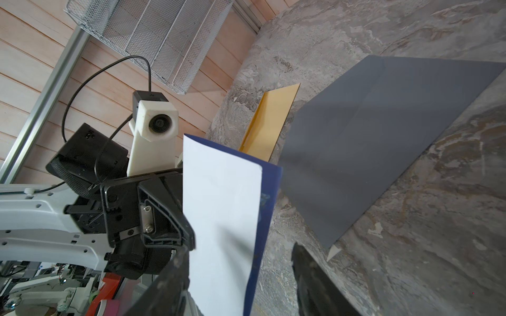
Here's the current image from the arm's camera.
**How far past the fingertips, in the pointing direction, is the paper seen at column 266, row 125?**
About 31.1 cm.

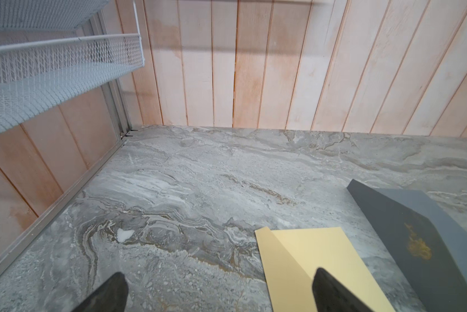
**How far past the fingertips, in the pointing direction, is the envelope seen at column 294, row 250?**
About 9.1 cm.

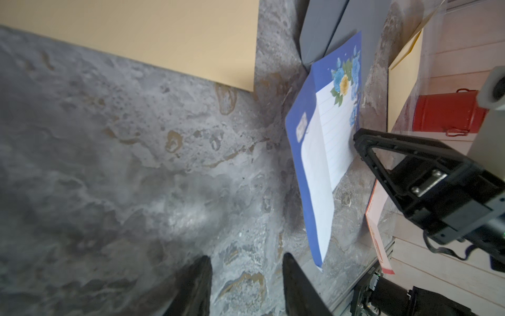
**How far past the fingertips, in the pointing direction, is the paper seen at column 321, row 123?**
About 8.4 cm.

